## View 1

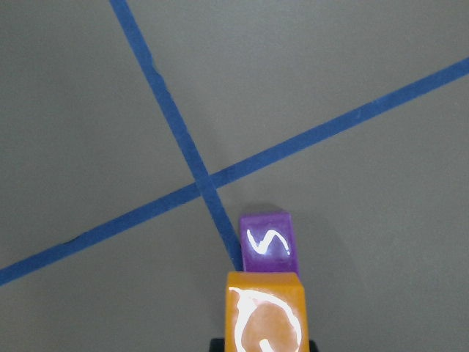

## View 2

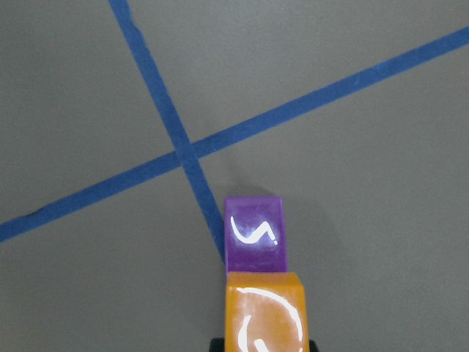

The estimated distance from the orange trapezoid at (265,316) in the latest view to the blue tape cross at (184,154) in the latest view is 4.0in.
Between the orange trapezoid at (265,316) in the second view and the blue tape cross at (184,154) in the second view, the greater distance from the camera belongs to the blue tape cross.
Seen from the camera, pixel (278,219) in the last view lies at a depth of 7.1in.
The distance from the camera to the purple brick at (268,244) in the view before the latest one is 7.7in.
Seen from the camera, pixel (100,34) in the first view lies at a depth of 8.8in.
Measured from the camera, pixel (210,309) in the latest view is 7.9in away.
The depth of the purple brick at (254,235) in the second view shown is 7.1in.
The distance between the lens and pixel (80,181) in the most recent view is 7.8in.
